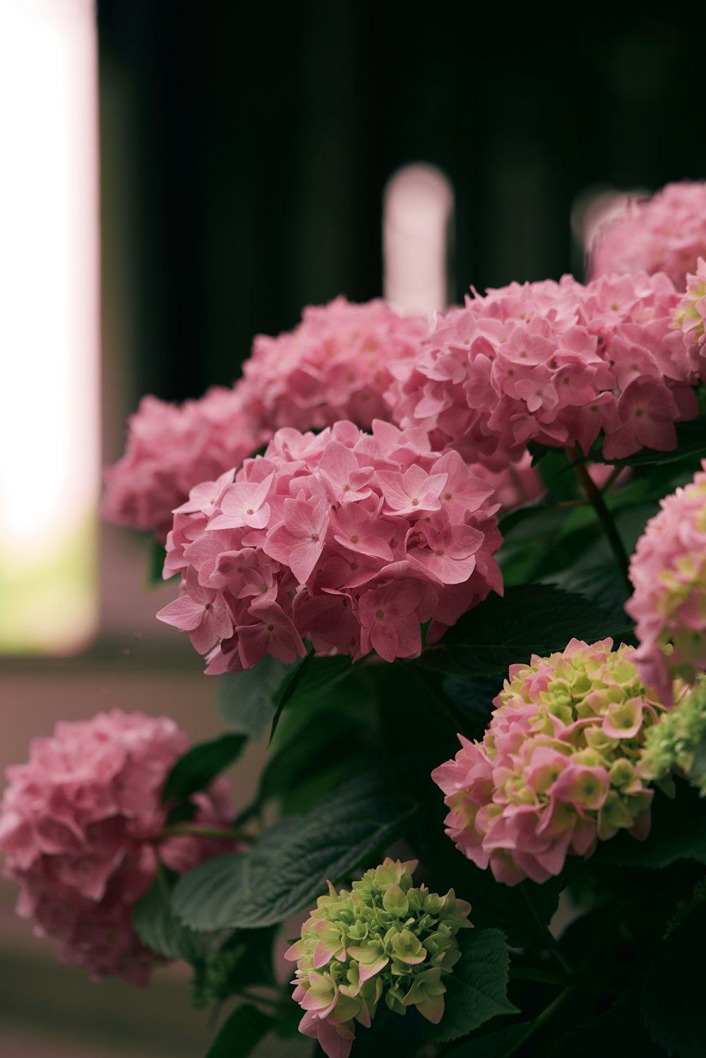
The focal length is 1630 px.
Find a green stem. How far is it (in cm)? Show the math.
Pixel: (601, 513)
Edge pixels: (572, 449), (631, 593)
Apparent size = sqrt((631 - 572)**2 + (593 - 449)**2) = 156 px
Physical size ~ 8.0 cm
Distance from the camera = focal length * physical size / apparent size = 1630 * 8.0 / 156 = 83.6 cm
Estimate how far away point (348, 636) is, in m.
0.690
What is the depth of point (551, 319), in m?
0.767
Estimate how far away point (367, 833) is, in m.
0.798
